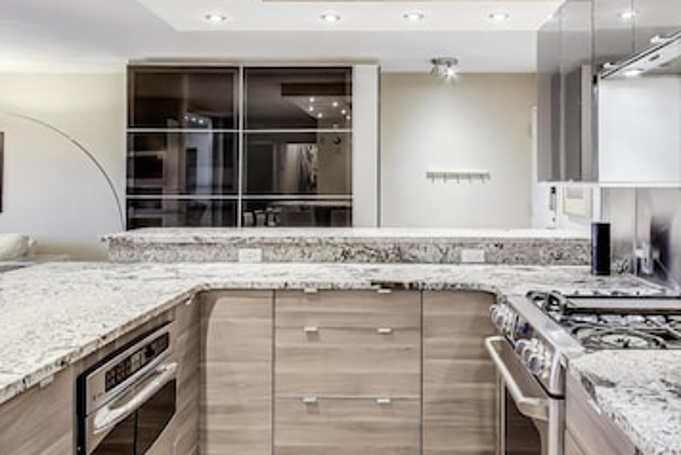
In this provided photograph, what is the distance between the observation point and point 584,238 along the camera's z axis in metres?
3.31

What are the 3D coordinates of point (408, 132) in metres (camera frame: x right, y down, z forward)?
(0.66, -0.91, 6.12)

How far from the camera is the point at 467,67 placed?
5.73 m

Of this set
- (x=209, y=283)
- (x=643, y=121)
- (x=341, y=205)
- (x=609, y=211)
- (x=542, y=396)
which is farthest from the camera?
(x=341, y=205)

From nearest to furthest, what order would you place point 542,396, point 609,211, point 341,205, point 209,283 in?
point 542,396 < point 209,283 < point 609,211 < point 341,205

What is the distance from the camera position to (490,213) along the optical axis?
6.17m

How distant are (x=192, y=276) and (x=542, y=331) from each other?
5.42 feet

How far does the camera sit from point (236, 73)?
5540 millimetres

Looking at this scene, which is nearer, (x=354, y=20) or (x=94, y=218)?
(x=354, y=20)

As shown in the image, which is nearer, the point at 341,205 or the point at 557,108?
the point at 557,108

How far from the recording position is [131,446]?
1.87 meters

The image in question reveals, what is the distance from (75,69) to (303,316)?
15.2 feet

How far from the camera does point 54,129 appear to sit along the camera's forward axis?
6.18 meters

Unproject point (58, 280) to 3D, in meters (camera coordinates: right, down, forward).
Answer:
(-1.19, 0.22, 2.65)

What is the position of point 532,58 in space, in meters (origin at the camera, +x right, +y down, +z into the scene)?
(1.60, -1.41, 5.29)

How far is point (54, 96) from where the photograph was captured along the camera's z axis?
6.28 m

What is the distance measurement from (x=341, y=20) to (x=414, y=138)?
2.36 metres

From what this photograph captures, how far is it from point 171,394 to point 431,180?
430cm

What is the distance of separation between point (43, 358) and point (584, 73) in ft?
7.36

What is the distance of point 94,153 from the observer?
20.6 feet

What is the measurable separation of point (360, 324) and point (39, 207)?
4.86 metres

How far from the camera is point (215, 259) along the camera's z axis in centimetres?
338

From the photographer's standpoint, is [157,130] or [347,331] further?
[157,130]
